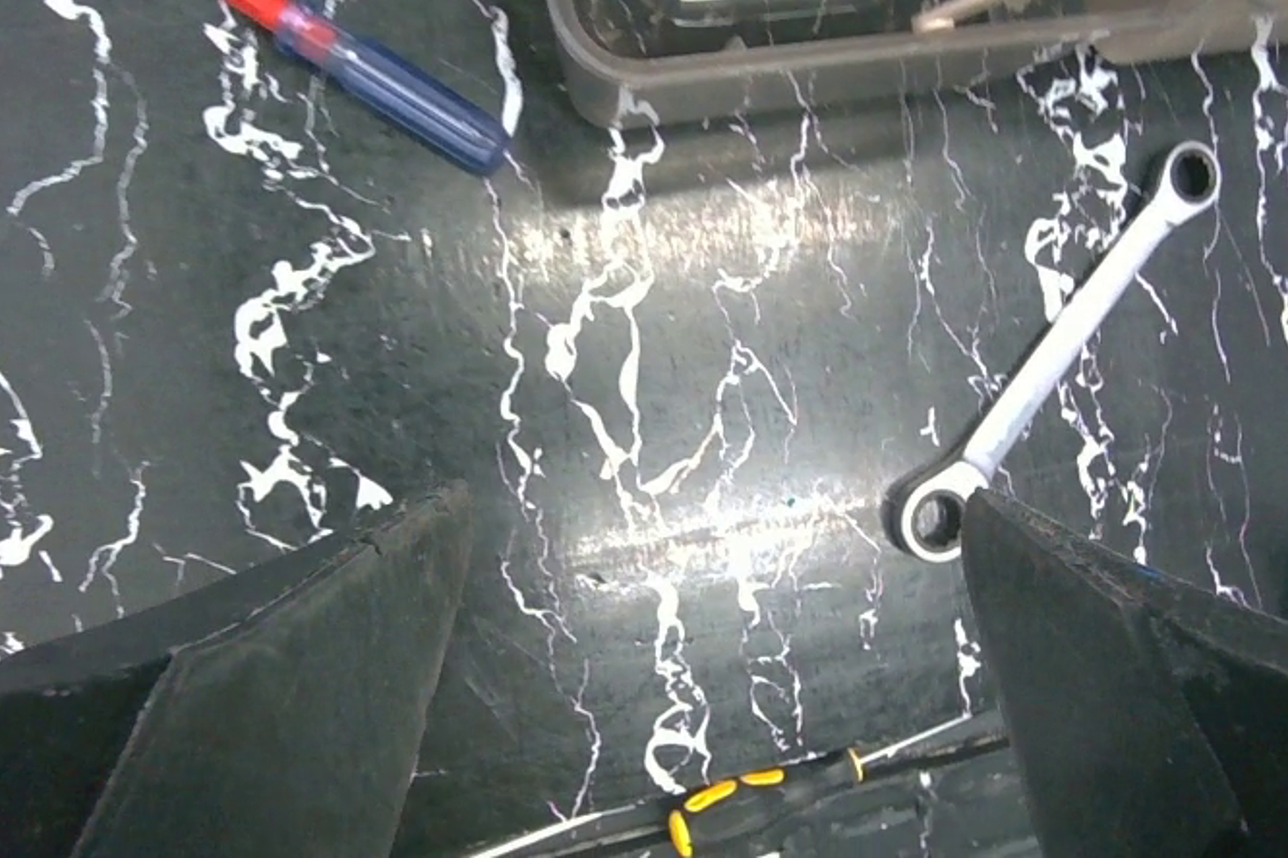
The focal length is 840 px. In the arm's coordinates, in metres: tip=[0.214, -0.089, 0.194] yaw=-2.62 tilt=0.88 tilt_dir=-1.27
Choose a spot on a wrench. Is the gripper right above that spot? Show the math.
Wrench: pixel (1188, 172)
Where the gripper would land: (595, 434)
Gap right in the image ≈ 0.275 m
Gap up in the image ≈ 0.120 m
Image right, in the arm's axes = (cos(yaw), sin(yaw)) = (cos(-2.62), sin(-2.62)) = (-0.867, -0.498)
Image up, in the arm's axes = (-sin(yaw), cos(yaw)) = (0.498, -0.867)
Move = gap right * image right + gap up * image up = 0.275 * (-0.867, -0.498) + 0.120 * (0.498, -0.867) = (-0.179, -0.241) m
Target = tip + move = (0.214, -0.089) + (-0.179, -0.241) = (0.035, -0.330) m
Distance to move = sqrt((-0.179)^2 + (-0.241)^2) = 0.300 m
Lined up (within 0.02 m)? 0.300 >= 0.02, so no
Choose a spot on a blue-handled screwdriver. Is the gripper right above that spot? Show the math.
Blue-handled screwdriver: pixel (401, 93)
Where the gripper would land: (595, 434)
Gap right in the image ≈ -0.070 m
Gap up in the image ≈ 0.122 m
Image right, in the arm's axes = (cos(yaw), sin(yaw)) = (cos(-2.62), sin(-2.62)) = (-0.867, -0.498)
Image up, in the arm's axes = (-sin(yaw), cos(yaw)) = (0.498, -0.867)
Move = gap right * image right + gap up * image up = -0.070 * (-0.867, -0.498) + 0.122 * (0.498, -0.867) = (0.121, -0.071) m
Target = tip + move = (0.214, -0.089) + (0.121, -0.071) = (0.335, -0.160) m
Distance to move = sqrt(0.121^2 + (-0.071)^2) = 0.140 m
Lined up (within 0.02 m)? 0.140 >= 0.02, so no
